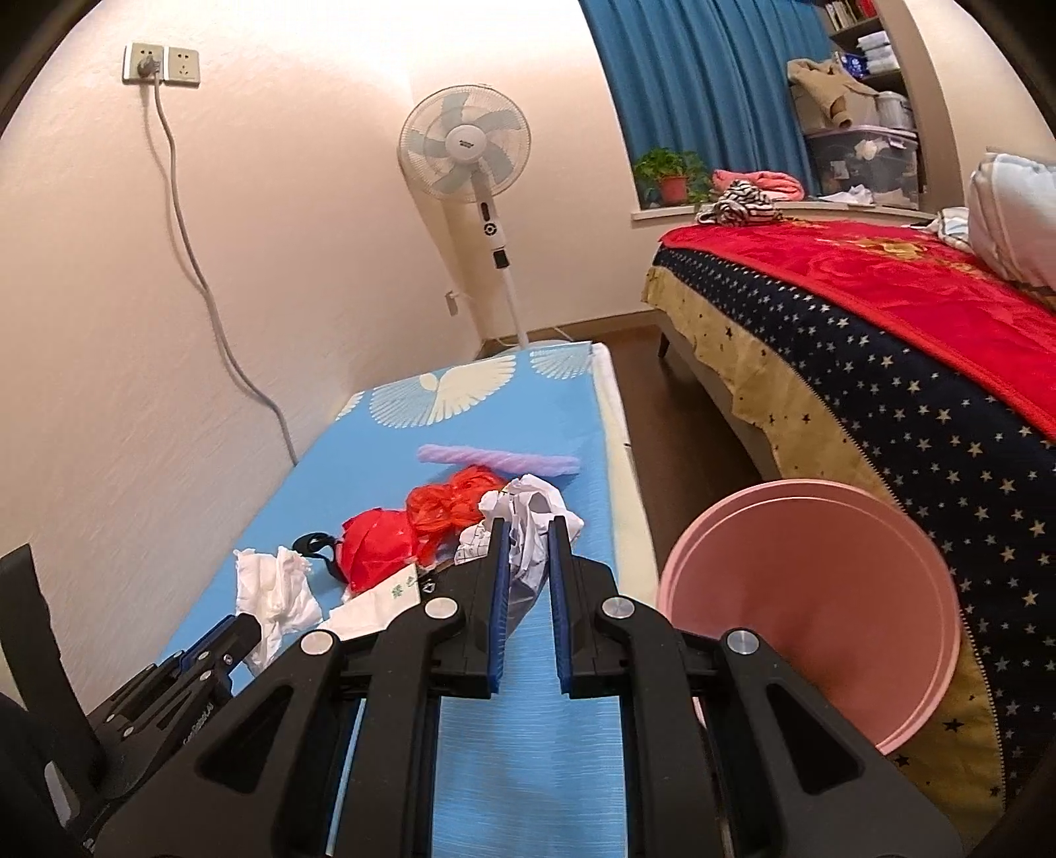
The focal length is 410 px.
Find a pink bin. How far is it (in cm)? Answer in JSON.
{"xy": [812, 614], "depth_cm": 32.7}
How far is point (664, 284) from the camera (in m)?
1.077
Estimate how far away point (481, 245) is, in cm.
156.2
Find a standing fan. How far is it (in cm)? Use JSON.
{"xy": [469, 152], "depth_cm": 107.8}
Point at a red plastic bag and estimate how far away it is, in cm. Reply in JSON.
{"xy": [373, 548], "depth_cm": 30.8}
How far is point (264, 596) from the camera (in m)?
0.188
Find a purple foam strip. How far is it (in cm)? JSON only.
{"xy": [495, 459], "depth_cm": 34.9}
